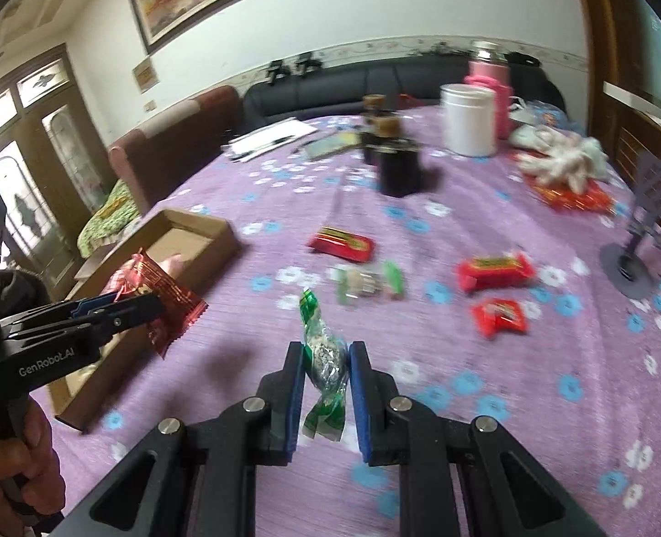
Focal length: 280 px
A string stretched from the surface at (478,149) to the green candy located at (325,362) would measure 16in.
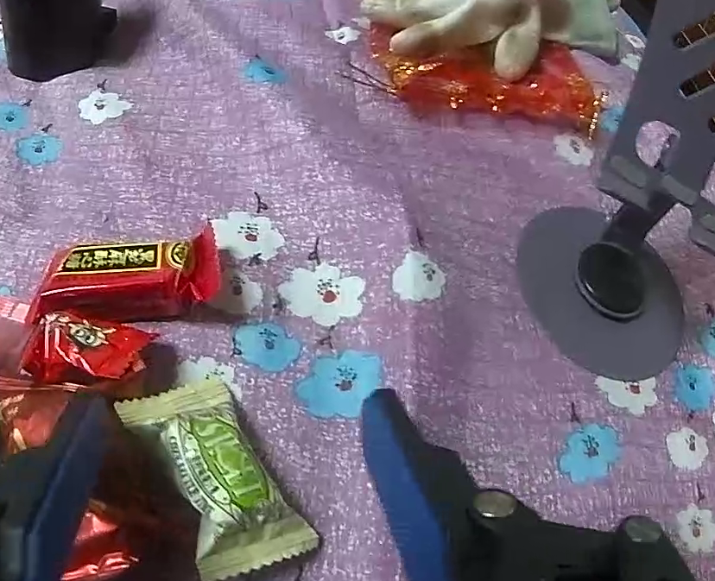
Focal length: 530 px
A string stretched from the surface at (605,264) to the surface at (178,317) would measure 7in.
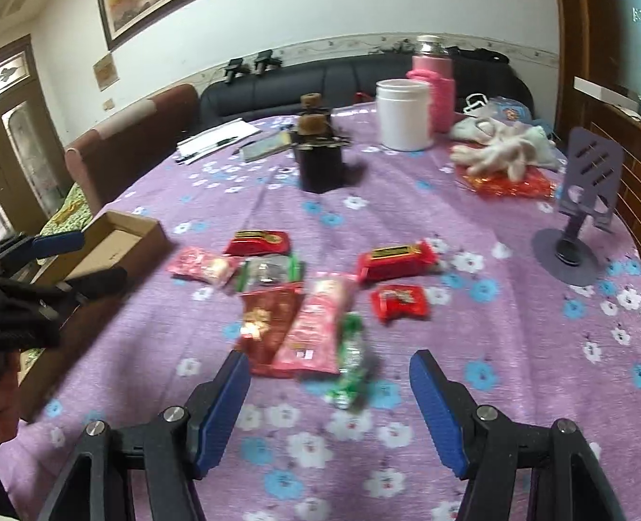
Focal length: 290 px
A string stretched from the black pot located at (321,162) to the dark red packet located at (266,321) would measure 8in.
